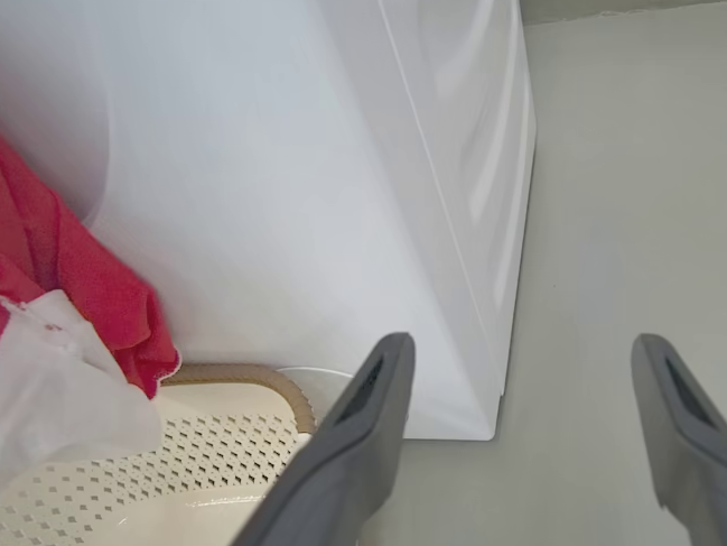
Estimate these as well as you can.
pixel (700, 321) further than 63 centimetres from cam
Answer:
No
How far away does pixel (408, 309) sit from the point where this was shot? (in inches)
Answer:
Looks like 11.4 inches.
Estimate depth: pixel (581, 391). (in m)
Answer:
That's 0.409 metres.
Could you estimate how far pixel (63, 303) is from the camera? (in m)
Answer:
Estimated at 0.269 metres.
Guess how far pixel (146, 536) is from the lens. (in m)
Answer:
Somewhere near 0.451 metres.
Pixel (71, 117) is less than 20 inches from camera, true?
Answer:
Yes
